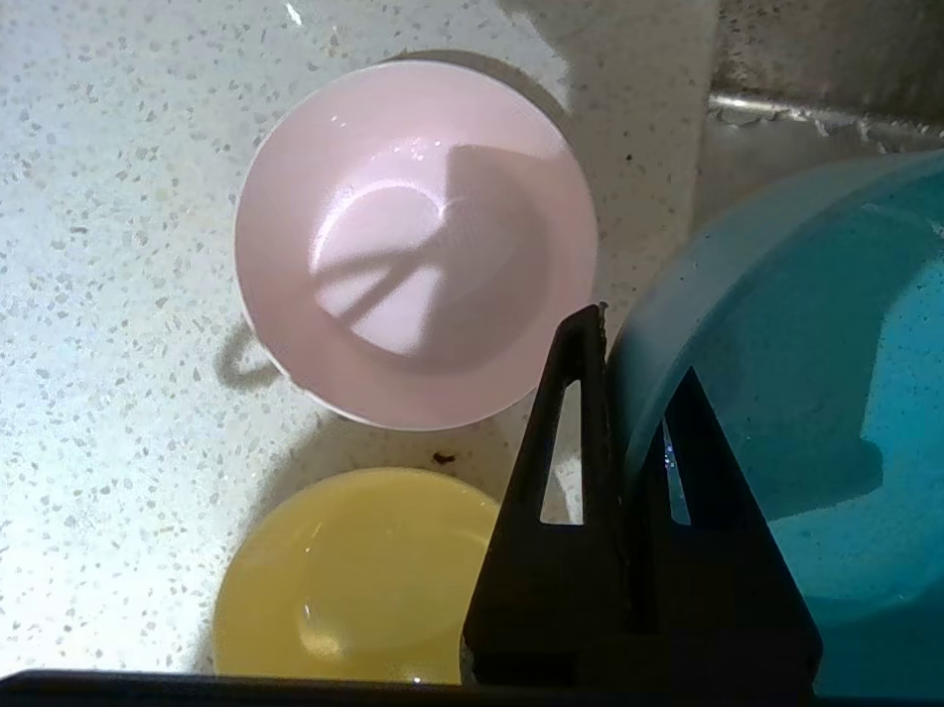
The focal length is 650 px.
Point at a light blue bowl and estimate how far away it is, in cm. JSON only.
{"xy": [916, 312], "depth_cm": 14.6}
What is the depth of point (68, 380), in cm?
23.2
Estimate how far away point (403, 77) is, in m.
0.206
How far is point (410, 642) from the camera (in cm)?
25.9
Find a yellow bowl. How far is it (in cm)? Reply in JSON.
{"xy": [351, 572], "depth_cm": 26.1}
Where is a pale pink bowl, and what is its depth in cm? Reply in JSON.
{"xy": [418, 220], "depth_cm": 24.0}
